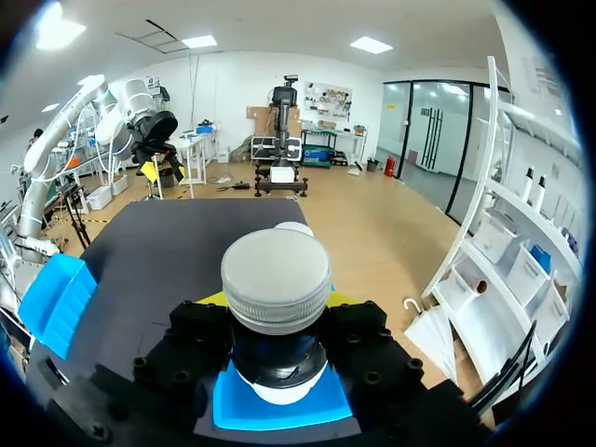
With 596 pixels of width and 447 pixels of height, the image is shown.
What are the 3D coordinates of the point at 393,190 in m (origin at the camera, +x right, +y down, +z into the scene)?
(1.854, -0.481, 3.065)

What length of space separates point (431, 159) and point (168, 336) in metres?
3.881

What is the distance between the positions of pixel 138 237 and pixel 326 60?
4668 millimetres

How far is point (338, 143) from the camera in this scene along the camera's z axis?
418.6cm

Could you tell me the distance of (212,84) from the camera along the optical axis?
3.212 meters

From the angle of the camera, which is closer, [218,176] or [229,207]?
[229,207]

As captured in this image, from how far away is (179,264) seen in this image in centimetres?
39.0

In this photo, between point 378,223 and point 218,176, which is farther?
point 218,176

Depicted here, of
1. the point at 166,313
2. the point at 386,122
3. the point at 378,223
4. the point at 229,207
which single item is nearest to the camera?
the point at 166,313

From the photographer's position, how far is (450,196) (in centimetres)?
236.5

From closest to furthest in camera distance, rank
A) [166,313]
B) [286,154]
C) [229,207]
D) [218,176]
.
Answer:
[166,313] < [229,207] < [286,154] < [218,176]

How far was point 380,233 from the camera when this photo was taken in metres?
1.959

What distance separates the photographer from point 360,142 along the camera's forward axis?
163.85 inches

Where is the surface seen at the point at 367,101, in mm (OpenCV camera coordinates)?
(1889, -2758, 3770)

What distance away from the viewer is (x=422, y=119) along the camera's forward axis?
2738 mm

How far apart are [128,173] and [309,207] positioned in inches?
145.58

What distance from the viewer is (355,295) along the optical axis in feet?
4.159

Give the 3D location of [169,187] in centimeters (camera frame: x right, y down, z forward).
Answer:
(-175.3, -45.5, 255.8)

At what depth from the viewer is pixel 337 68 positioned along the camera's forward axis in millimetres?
3344

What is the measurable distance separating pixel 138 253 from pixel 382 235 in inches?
81.62

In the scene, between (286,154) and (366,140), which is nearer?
(286,154)

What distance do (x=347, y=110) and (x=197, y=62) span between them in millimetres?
3526

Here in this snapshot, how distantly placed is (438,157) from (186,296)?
148.18 inches
